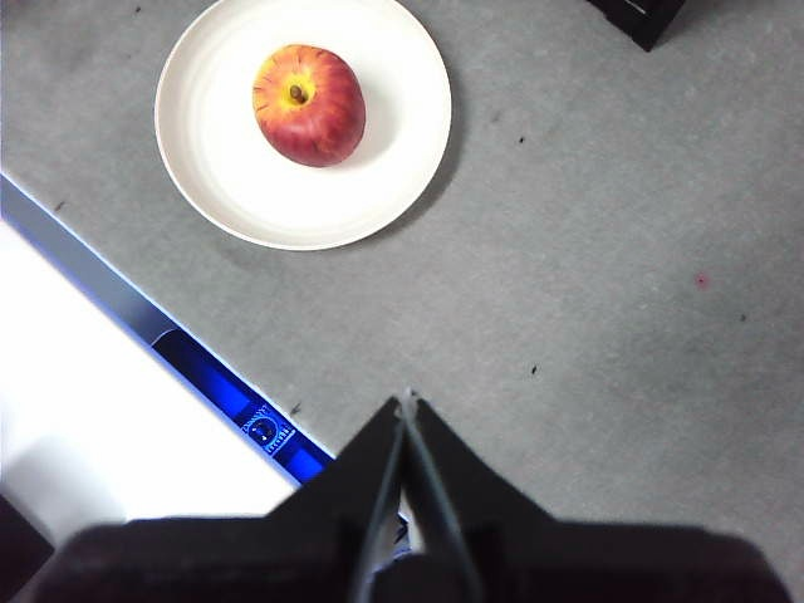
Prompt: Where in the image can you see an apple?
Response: <310, 102>

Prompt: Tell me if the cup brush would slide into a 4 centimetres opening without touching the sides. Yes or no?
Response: This photo doesn't show any cup brush.

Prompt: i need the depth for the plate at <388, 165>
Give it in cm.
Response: Looks like 39.9 centimetres.

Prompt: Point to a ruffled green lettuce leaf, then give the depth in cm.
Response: I can't see the ruffled green lettuce leaf here.

